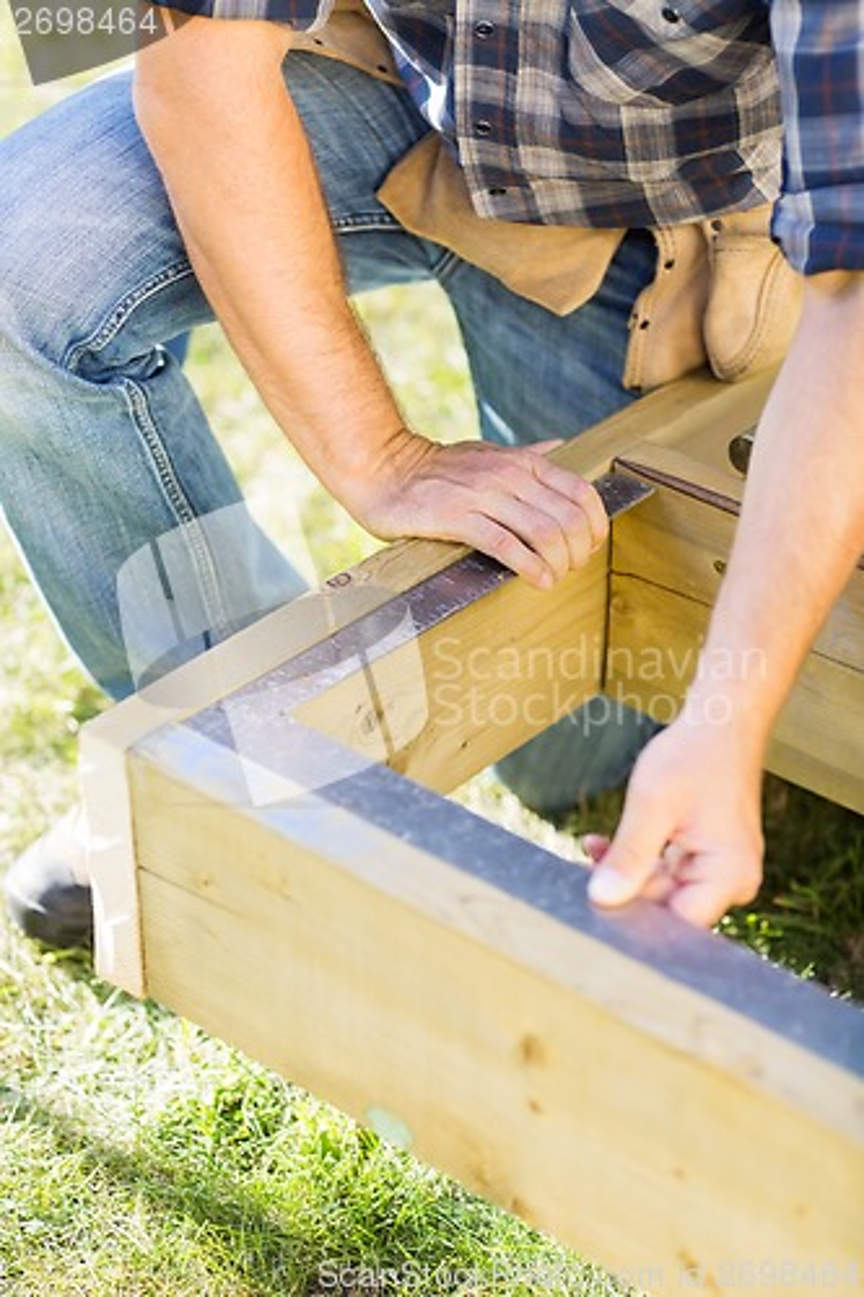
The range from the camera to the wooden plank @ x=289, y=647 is 179.1 centimeters.
